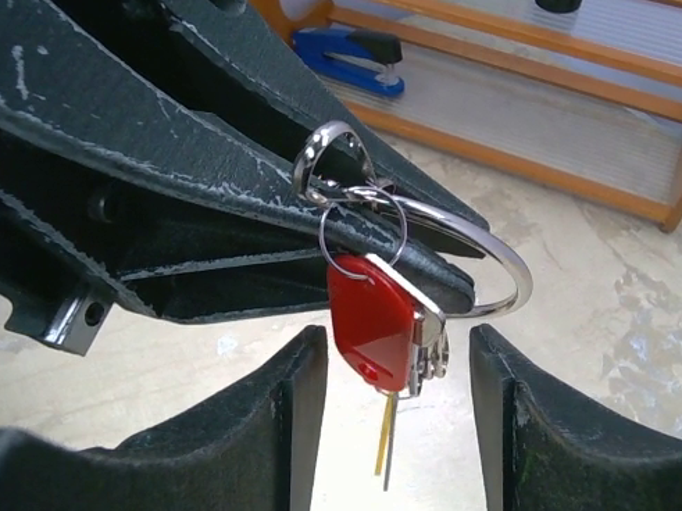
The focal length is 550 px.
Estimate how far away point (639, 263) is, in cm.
50.6
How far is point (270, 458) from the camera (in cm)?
8.5
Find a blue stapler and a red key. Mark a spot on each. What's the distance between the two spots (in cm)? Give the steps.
Blue stapler: pixel (357, 57), depth ≈ 62.7 cm
Red key: pixel (372, 311), depth ≈ 11.4 cm
Gap in the image plane ≈ 26.4 cm
Depth gap = 62.7 - 11.4 = 51.3 cm
Straight-line distance = √(gap in the image plane² + depth gap²) = √(26.4² + 51.3²) = 57.7 cm
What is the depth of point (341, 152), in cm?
10.9
